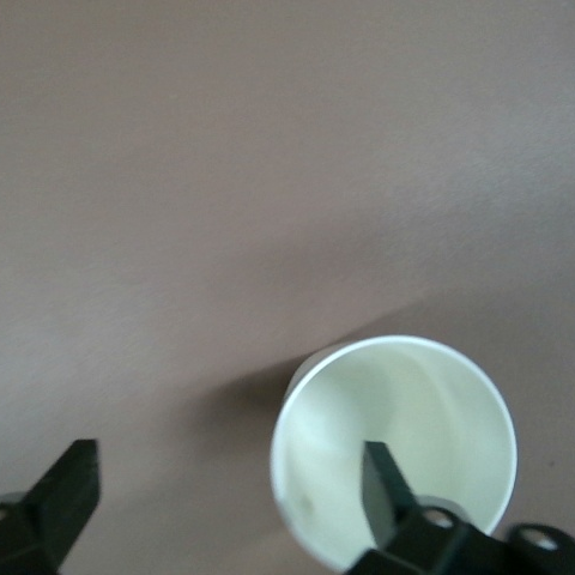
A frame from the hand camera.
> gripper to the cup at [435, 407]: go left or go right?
Right.
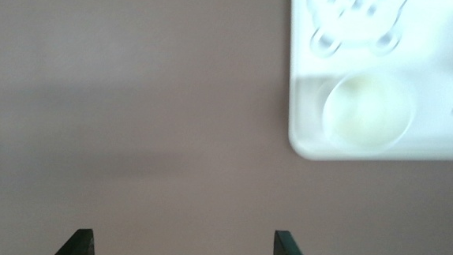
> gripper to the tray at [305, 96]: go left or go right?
Right.
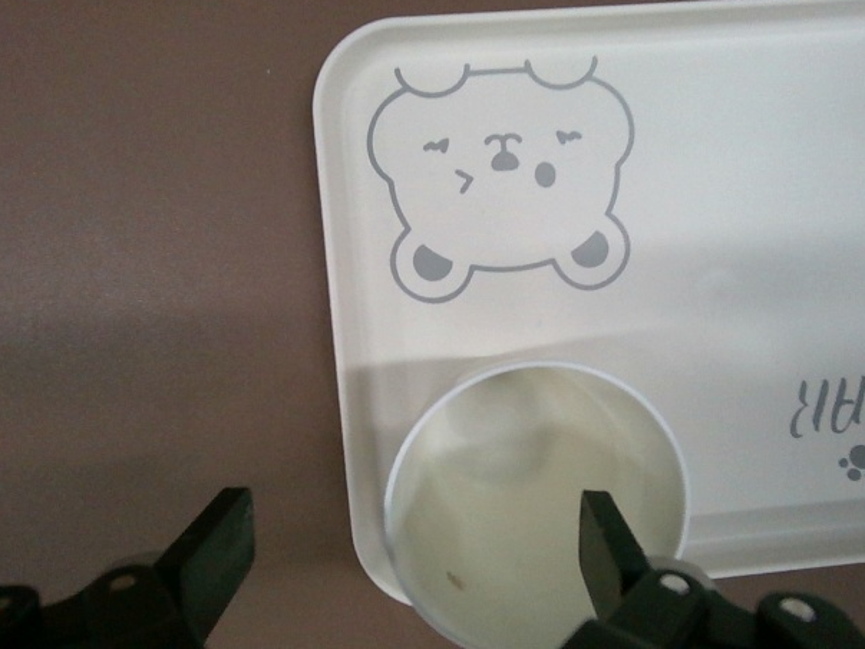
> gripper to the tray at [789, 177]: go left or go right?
Right.
